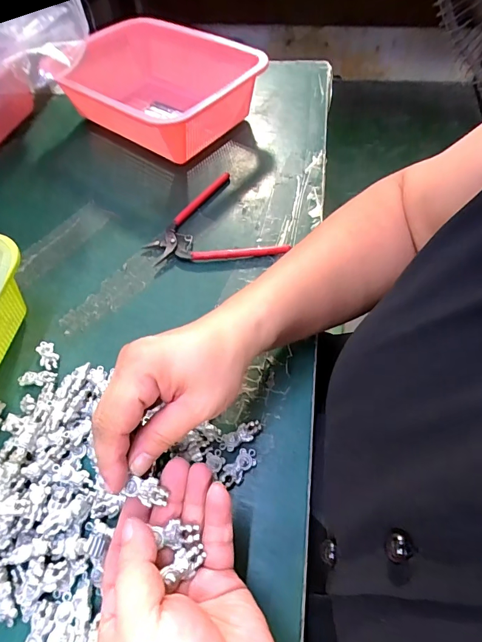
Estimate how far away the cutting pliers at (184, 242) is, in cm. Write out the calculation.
Edges: (143, 248), (230, 174)
Real size across the line of sight ≈ 12.2 cm
Size in pixels = sqrt((230 - 143)^2 + (248 - 174)^2) = 114 px
Focal length ≈ 380 px
Distance = focal length * real size / size in pixels = 380 * 12.2 / 114 = 40.7 cm
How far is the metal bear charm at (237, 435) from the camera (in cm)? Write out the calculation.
Edges: (218, 447), (261, 425)
Real size across the line of sight ≈ 3.7 cm
Size in pixels = sqrt((261 - 218)^2 + (447 - 425)^2) = 48 px
Distance = focal length * real size / size in pixels = 380 * 3.7 / 48 = 29.3 cm
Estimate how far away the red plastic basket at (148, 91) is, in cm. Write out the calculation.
Edges: (85, 41), (242, 120)
Real size across the line of sight ≈ 24.3 cm
Size in pixels = sqrt((242 - 85)^2 + (120 - 41)^2) = 176 px
Distance = focal length * real size / size in pixels = 380 * 24.3 / 176 = 52.5 cm
